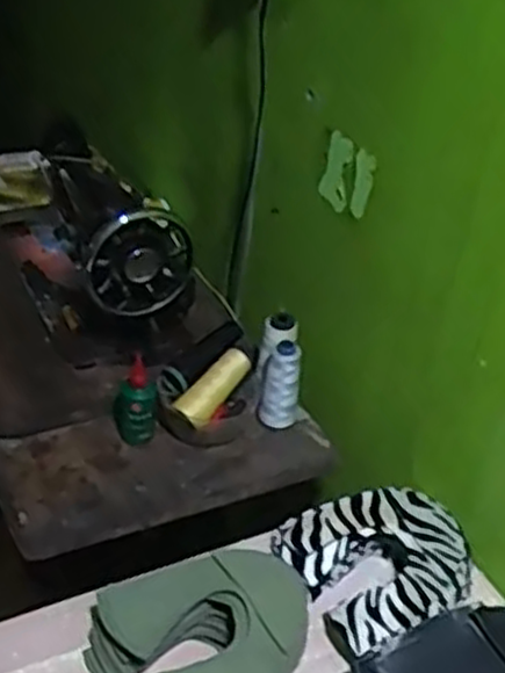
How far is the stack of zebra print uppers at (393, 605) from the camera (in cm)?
85.5
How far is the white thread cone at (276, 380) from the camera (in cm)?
103.9
